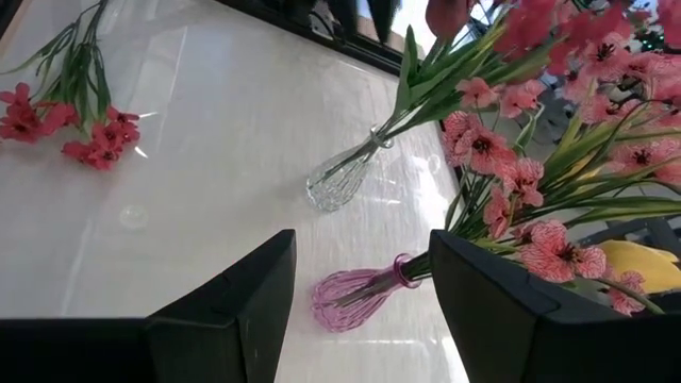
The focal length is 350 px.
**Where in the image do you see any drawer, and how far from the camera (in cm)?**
Not in view

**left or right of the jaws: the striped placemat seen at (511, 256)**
Not in view

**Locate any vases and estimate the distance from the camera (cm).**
(341, 183), 48.9 cm

